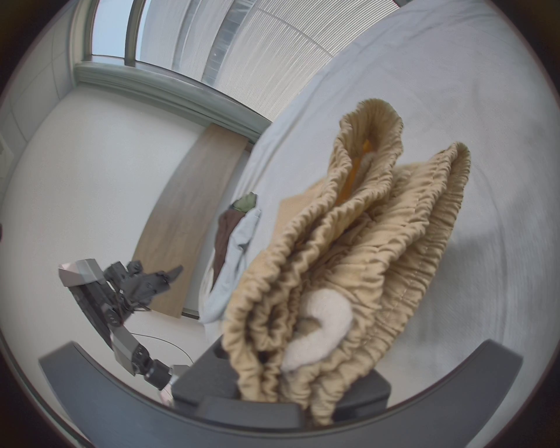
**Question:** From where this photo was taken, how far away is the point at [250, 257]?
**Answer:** 399 mm

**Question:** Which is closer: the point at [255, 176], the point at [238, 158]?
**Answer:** the point at [255, 176]

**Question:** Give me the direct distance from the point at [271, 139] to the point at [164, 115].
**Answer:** 1155 mm

